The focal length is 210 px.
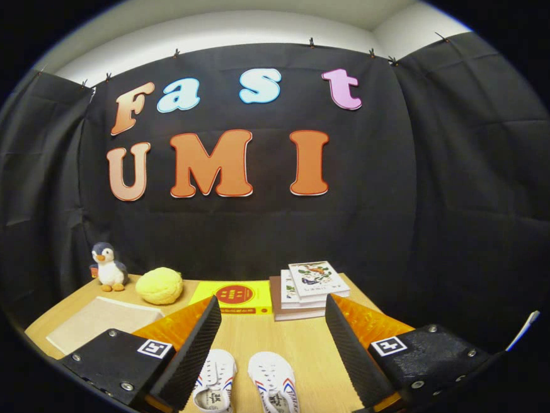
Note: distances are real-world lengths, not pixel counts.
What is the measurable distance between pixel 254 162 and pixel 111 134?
849mm

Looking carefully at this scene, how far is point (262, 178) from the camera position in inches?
33.62

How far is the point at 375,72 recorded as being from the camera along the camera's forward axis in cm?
81.3

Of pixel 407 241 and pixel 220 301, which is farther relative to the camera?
pixel 407 241

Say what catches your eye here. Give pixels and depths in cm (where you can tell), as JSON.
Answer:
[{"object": "yellow soft ball", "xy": [159, 285], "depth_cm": 54.3}, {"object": "wooden table", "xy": [297, 345], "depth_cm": 39.0}, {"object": "penguin plush", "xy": [108, 268], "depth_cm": 58.3}, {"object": "flat beige box", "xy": [99, 319]}]

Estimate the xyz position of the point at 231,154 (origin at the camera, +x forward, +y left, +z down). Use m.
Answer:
(0.832, 0.182, -0.250)

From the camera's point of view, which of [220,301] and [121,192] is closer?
[220,301]

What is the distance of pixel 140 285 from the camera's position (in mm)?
528

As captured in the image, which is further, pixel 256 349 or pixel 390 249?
pixel 390 249

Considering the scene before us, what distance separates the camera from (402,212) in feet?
2.897

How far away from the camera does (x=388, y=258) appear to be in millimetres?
904

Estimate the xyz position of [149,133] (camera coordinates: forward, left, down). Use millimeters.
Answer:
(811, 603, -413)

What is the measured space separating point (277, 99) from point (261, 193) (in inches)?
19.53

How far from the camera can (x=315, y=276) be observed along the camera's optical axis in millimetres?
623

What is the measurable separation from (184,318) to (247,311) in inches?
20.34

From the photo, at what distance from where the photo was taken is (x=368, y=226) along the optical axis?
888mm

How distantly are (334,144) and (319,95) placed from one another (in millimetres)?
289

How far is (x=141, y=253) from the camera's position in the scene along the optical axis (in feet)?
2.881
